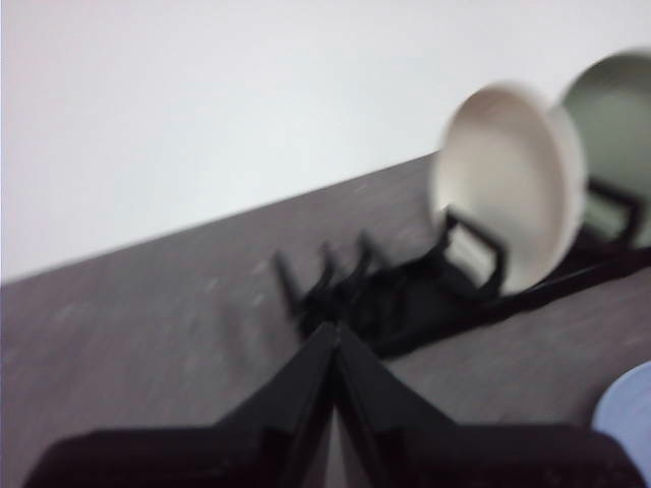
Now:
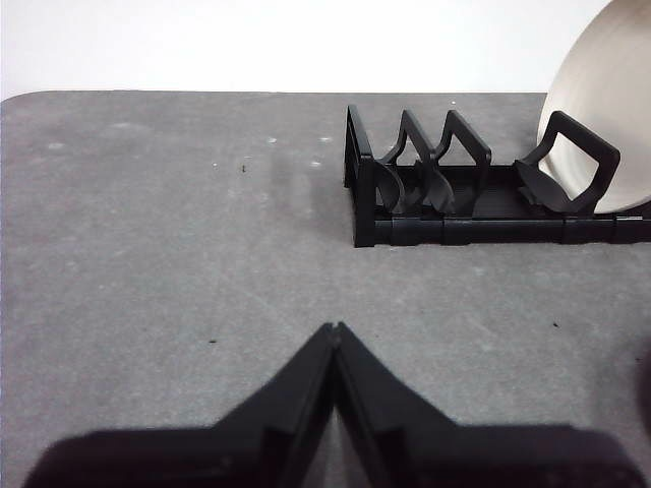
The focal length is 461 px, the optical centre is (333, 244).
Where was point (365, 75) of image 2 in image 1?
[280, 183]
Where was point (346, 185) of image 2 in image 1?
[290, 319]
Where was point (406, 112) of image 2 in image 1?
[325, 246]
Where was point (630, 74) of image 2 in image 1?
[497, 164]
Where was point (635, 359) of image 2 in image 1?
hidden
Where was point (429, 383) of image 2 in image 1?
out of view
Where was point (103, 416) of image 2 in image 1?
out of view
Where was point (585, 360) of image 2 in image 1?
hidden
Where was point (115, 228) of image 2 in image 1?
hidden
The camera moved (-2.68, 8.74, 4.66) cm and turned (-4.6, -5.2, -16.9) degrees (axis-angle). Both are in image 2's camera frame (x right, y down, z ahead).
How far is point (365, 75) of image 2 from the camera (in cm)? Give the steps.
Same point in image 1: (280, 183)
Lens distortion: small
Without the rotation = (280, 183) rotated by (4.6, 5.2, 16.9) degrees = (347, 139)
Disparity in y = 139 - 75 = 64 px
Pixels from centre = 139 - 244 = -105 px
Depth = (focal length * move down - pixels from centre * move ahead) / disparity = (461 * 8.74 - (-105) * 4.66) / 64 = (4029.14 - (-489.3)) / 64 = 4518.44 / 64 = 70.6 cm
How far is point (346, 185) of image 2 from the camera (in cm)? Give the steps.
Same point in image 1: (290, 319)
Lens distortion: small
Without the rotation = (290, 319) rotated by (4.6, 5.2, 16.9) degrees = (317, 272)
Disparity in y = 272 - 185 = 87 px
Pixels from centre = 272 - 244 = 28 px
Depth = (focal length * move down - pixels from centre * move ahead) / disparity = (461 * 8.74 - 28 * 4.66) / 87 = (4029.14 - 130.48) / 87 = 3898.66 / 87 = 44.8 cm
